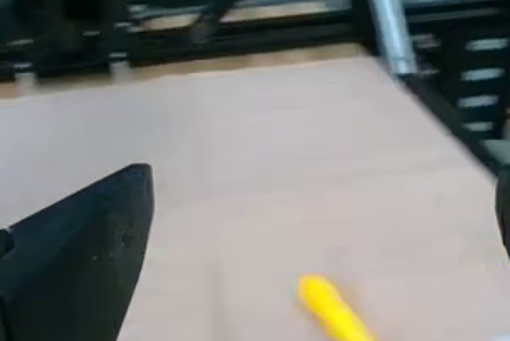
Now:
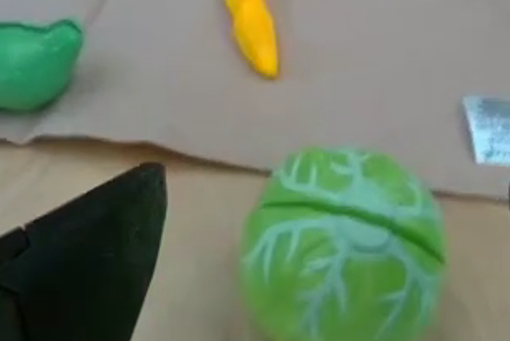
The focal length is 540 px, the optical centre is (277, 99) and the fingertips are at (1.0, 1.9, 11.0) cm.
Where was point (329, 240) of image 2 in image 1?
out of view
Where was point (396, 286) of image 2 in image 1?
out of view
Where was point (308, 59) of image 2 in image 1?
[393, 340]
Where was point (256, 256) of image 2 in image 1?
out of view
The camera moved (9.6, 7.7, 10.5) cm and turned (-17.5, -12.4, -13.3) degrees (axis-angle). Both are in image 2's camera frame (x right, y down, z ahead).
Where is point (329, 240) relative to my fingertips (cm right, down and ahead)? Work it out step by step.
Match in image 1: out of view, so can't triangulate
Estimated depth ≈ 11.3 cm
Right of the camera = (x − centre x) × depth ÷ focal length = (329 − 277) × 11.3 ÷ 540 = 1.1 cm
Down from the camera = (y − centre y) × depth ÷ focal length = (240 − 99) × 11.3 ÷ 540 = 3.0 cm
Offset = (right, down, depth) − fingertips = (1.1, 3.0, 11.3) − (1.0, 1.9, 11.0) = (0.1, 1.1, 0.3) cm
Would closing now pinch that exact spot? maybe
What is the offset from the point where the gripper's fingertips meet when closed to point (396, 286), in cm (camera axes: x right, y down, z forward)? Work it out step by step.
Match in image 1: out of view, so can't triangulate
Estimated depth ≈ 11.1 cm
Right of the camera = (x − centre x) × depth ÷ focal length = (396 − 277) × 11.1 ÷ 540 = 2.4 cm
Down from the camera = (y − centre y) × depth ÷ focal length = (286 − 99) × 11.1 ÷ 540 = 3.8 cm
Offset = (right, down, depth) − fingertips = (2.4, 3.8, 11.1) − (1.0, 1.9, 11.0) = (1.4, 1.9, 0.1) cm
Would closing now pinch that exact spot? no
